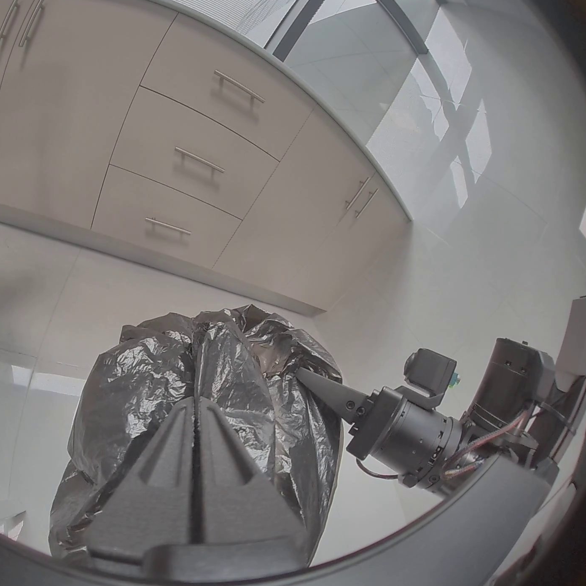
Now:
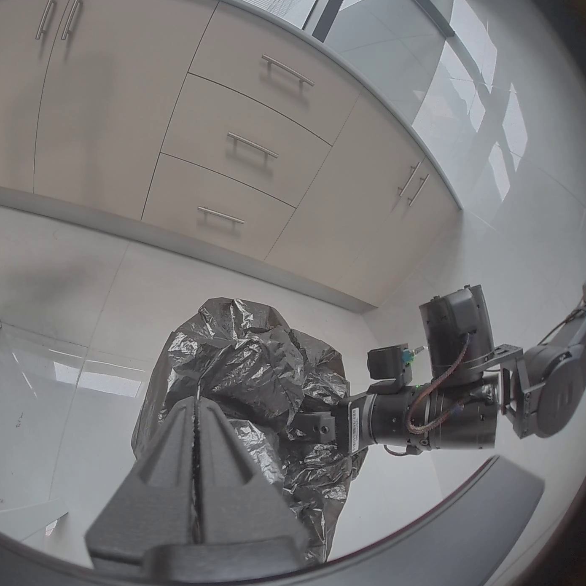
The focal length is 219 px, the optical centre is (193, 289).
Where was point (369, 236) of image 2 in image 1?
[316, 246]
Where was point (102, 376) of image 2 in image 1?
[50, 384]
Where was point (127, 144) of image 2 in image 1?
[77, 155]
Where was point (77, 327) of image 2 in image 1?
[26, 337]
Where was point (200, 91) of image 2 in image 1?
[151, 104]
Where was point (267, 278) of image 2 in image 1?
[217, 284]
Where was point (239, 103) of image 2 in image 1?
[188, 118]
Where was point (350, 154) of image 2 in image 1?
[297, 169]
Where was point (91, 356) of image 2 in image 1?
[39, 365]
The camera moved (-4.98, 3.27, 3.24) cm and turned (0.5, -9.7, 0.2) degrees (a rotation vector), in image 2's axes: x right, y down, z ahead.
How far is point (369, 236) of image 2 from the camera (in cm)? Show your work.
Match in image 1: (316, 246)
Lens distortion: too large to triangulate
Estimated depth ≈ 69.2 cm
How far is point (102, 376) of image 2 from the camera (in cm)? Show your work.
Match in image 1: (50, 384)
Lens distortion: too large to triangulate
Estimated depth ≈ 39.8 cm
